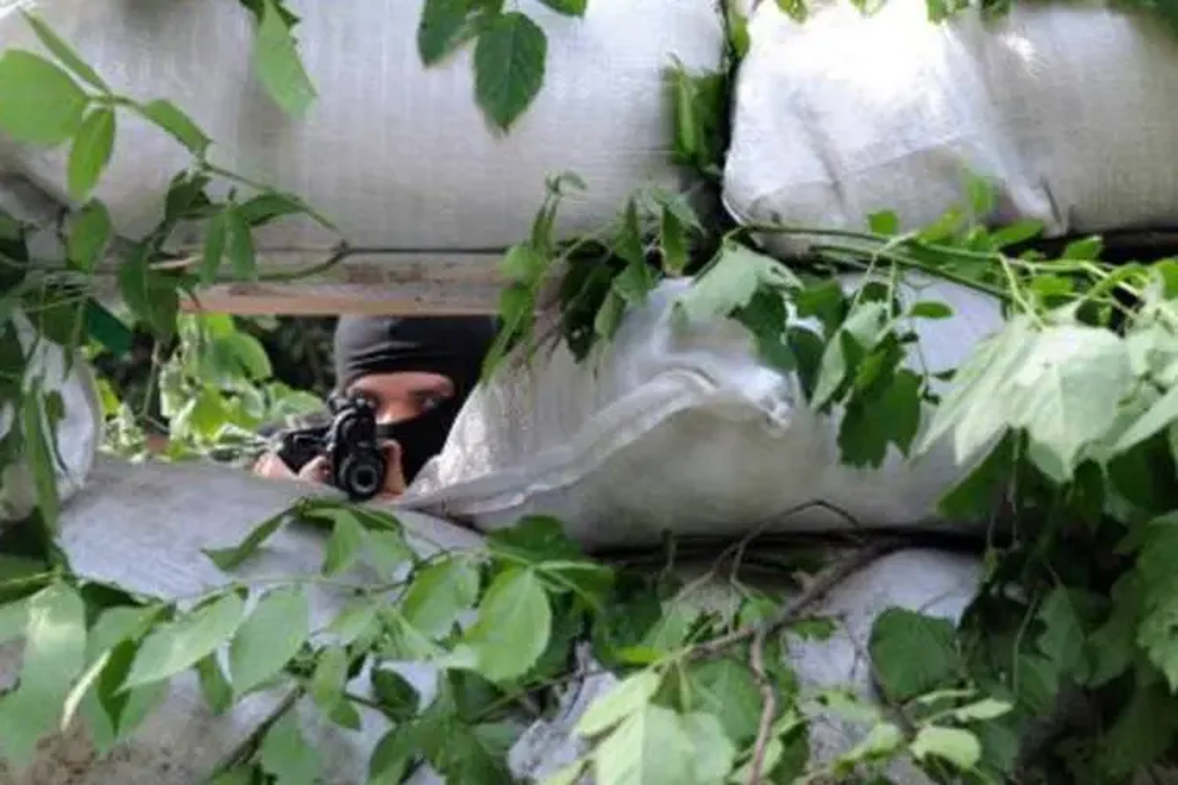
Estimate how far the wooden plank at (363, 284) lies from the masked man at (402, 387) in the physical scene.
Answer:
About 1.28 m, straight-line.
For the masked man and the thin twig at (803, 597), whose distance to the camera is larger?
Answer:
It's the masked man.
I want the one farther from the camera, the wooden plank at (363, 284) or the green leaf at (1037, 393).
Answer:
My answer is the wooden plank.
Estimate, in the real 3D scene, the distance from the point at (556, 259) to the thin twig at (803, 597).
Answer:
Looks like 0.32 m.
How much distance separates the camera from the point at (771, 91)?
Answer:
It's roughly 2.70 m from the lens.
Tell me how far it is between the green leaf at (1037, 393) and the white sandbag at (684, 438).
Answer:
Just about 0.49 m.
